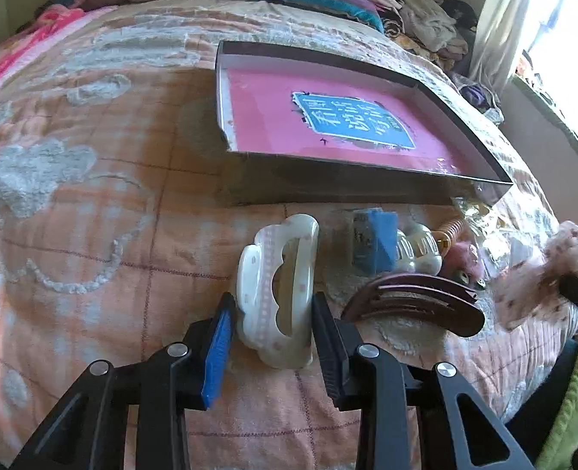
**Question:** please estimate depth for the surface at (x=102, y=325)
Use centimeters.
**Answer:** 10.1 centimeters

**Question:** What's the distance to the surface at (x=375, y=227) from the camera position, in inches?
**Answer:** 4.7 inches

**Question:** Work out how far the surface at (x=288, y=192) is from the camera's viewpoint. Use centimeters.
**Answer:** 15.8 centimeters

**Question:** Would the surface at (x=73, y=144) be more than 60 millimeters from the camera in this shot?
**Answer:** yes

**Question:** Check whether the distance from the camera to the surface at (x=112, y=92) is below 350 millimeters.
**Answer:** yes

